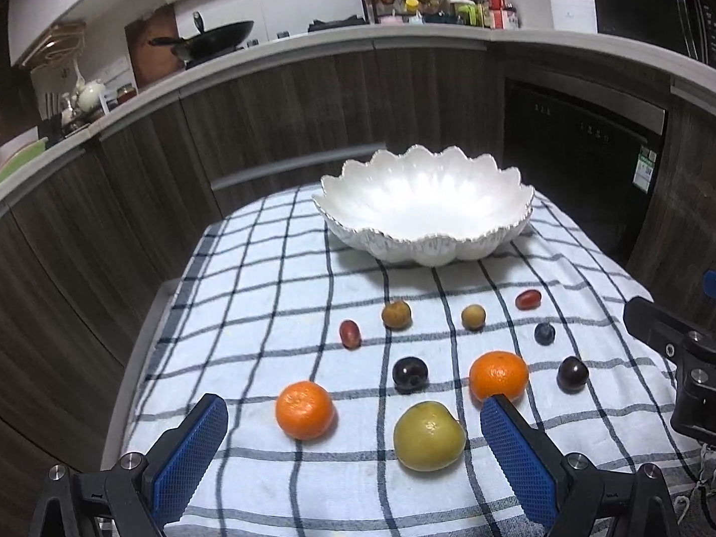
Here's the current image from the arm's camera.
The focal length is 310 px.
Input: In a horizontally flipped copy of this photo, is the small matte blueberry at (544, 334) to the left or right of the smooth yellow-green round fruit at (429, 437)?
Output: left
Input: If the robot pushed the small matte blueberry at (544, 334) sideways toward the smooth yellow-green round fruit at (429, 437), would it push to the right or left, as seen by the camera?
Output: left
